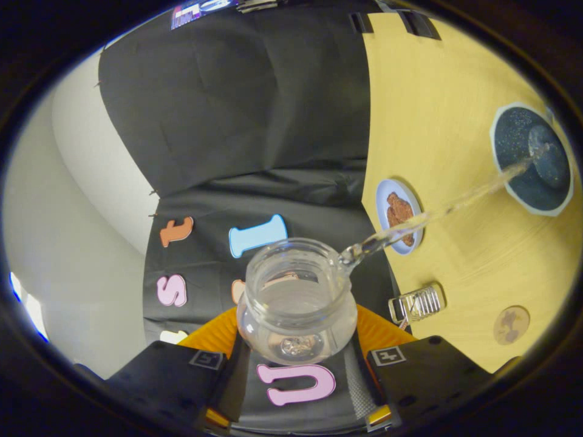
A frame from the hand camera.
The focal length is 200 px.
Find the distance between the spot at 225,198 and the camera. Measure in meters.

1.159 m

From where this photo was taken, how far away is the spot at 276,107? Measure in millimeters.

835 mm

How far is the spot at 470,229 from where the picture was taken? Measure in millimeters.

206 mm

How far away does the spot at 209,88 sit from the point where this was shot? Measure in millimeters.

734 mm

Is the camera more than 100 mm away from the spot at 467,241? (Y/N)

Y

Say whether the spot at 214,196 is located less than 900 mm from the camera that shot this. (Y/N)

N

